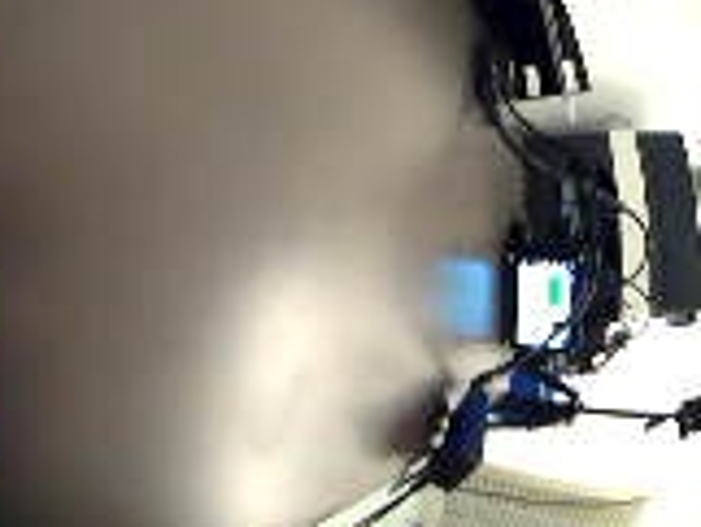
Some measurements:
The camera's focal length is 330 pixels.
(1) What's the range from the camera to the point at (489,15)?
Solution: ~37.5 cm
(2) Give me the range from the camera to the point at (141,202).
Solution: ~8.0 cm
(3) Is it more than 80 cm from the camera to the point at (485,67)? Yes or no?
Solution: no
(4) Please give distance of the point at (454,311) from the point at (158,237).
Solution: ~24.8 cm
